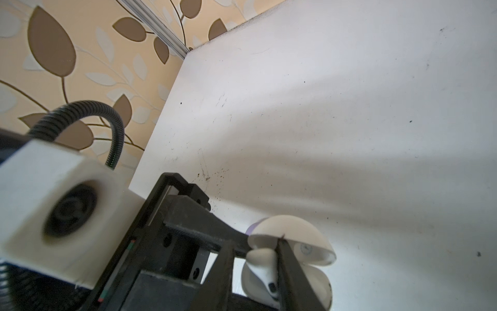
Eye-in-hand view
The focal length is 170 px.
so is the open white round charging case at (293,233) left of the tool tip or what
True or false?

False.

